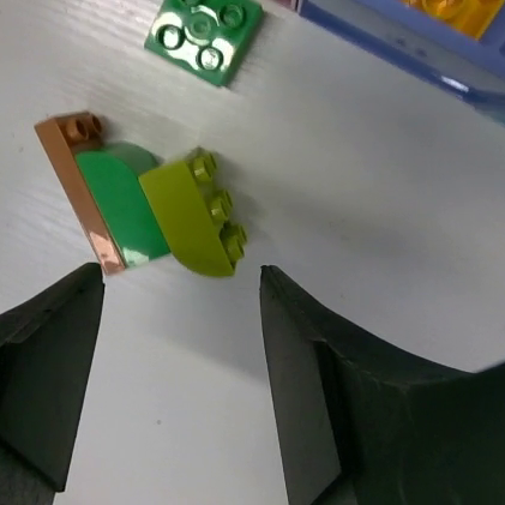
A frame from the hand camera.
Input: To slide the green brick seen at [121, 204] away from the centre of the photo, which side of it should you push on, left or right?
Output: right
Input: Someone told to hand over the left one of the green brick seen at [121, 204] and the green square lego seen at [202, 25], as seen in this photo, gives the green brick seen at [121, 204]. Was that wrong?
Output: no
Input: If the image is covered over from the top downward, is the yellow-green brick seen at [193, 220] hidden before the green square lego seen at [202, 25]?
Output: no
